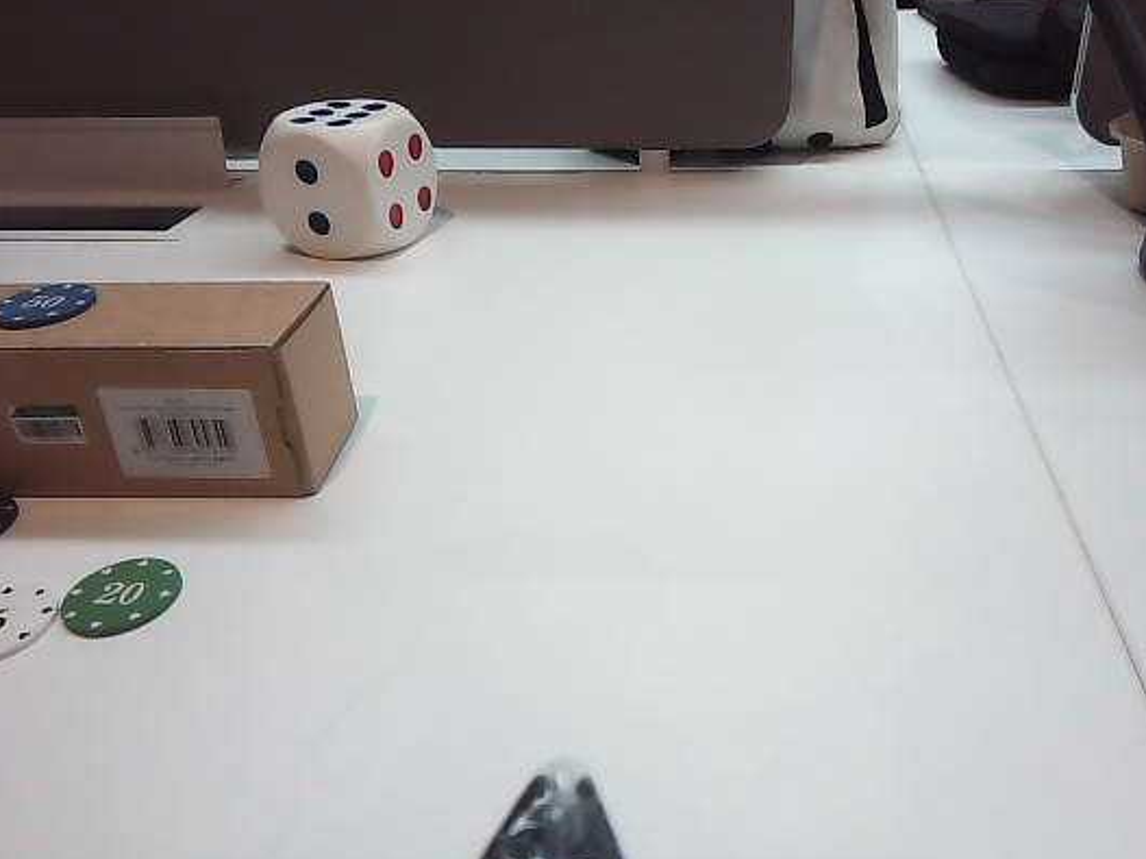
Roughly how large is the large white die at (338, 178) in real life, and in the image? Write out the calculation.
Actual size ≈ 10.7 cm
Endpoints: (259, 178), (436, 178)
Apparent size = 436 - 259 = 177 px
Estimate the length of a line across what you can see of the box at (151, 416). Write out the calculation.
Actual size ≈ 8.8 cm
Endpoints: (151, 283), (151, 494)
Apparent size = 494 - 283 = 211 px
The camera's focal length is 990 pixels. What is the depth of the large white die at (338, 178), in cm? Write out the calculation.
Depth = focal length × actual size / apparent size = 990 × 10.7 / 177 = 59.8 cm
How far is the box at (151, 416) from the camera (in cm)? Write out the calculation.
Depth = focal length × actual size / apparent size = 990 × 8.8 / 211 = 41.3 cm
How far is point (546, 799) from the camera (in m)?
0.270
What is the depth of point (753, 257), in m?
0.606
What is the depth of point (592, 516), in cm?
38.1
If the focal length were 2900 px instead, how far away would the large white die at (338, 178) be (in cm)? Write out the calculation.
Depth = focal length × actual size / apparent size = 2900 × 10.7 / 177 = 175.3 cm
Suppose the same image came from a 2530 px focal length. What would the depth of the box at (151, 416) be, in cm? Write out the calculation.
Depth = focal length × actual size / apparent size = 2530 × 8.8 / 211 = 105.5 cm
